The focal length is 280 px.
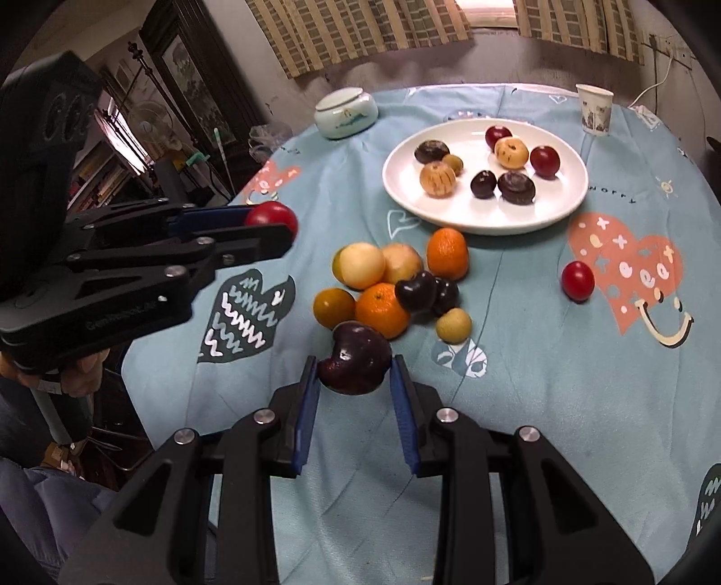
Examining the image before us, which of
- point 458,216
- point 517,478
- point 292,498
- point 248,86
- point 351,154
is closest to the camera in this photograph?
point 517,478

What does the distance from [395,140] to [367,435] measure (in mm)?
446

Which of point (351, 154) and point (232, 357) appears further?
point (351, 154)

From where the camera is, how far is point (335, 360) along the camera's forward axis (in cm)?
11.2

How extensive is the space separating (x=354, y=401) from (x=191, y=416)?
0.197 meters

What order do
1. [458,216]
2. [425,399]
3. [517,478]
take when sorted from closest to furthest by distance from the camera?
[517,478]
[425,399]
[458,216]

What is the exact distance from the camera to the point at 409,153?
0.349 meters

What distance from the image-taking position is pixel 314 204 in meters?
0.386

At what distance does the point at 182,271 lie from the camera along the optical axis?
7.7 centimetres

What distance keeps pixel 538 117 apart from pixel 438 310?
1.421 feet

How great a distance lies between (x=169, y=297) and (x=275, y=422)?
50 millimetres

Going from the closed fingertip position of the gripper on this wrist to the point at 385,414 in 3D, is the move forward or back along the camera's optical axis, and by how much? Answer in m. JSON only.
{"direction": "forward", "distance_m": 0.065}

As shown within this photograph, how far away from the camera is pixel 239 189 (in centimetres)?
165.5

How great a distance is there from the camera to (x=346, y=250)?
0.750 feet

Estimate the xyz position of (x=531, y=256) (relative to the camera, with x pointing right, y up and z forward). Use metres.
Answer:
(0.161, 0.035, 0.218)

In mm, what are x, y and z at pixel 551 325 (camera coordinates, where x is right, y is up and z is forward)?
(155, -25, 181)

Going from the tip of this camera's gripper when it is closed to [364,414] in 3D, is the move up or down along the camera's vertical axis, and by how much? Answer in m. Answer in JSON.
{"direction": "down", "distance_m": 0.056}

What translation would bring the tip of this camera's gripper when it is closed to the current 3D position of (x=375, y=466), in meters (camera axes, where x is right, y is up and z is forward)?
(0.012, -0.088, 0.043)

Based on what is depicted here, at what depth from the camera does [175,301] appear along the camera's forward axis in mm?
72

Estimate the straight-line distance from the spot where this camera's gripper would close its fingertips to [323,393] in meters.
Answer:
0.107

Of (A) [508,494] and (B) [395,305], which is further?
(B) [395,305]

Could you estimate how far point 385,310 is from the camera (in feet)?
0.688

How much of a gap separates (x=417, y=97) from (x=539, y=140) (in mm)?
364

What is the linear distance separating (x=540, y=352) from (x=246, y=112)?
1.766m

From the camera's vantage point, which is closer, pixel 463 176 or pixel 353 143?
pixel 463 176

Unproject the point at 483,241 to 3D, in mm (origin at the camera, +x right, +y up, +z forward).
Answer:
(123, 51, 247)

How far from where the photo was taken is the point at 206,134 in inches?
56.00
